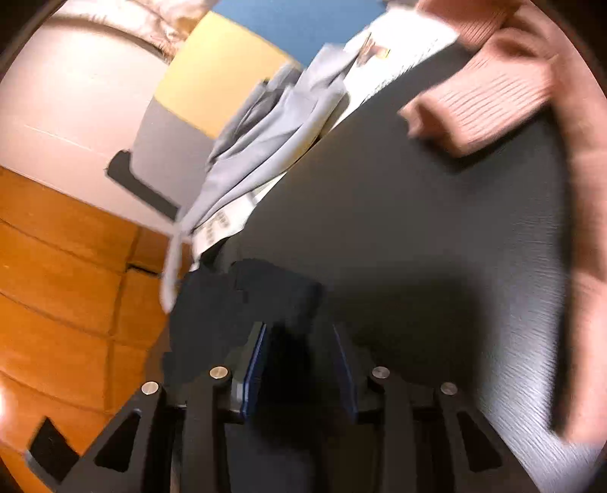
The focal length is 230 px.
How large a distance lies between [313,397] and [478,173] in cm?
16.4

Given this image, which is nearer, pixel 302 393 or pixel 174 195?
pixel 302 393

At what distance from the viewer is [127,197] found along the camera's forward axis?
1.09 meters

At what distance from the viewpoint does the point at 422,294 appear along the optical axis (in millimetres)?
104

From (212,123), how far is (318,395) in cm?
83.0

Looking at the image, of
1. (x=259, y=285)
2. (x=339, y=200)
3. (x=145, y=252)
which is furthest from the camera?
(x=145, y=252)

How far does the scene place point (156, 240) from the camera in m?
1.32

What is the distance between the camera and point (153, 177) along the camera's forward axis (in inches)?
32.08

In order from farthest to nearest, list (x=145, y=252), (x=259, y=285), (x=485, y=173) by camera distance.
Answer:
1. (x=145, y=252)
2. (x=259, y=285)
3. (x=485, y=173)

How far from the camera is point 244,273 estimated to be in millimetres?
236

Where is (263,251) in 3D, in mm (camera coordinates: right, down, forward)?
(-35, -14, 228)

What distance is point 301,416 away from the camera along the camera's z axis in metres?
0.13

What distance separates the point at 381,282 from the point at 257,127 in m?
0.60

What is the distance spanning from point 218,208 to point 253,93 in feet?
1.16

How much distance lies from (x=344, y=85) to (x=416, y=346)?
1.624 ft

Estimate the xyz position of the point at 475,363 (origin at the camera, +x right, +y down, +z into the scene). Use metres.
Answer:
(0.077, 0.043, 0.073)

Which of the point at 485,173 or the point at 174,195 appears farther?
the point at 174,195

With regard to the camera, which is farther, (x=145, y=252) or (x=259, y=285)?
(x=145, y=252)

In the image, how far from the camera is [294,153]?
476 millimetres

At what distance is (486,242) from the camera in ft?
0.28

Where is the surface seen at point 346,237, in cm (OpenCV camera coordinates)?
(3.2, -1.9, 15.5)

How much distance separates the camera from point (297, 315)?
159mm

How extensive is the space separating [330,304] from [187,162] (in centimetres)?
87.3
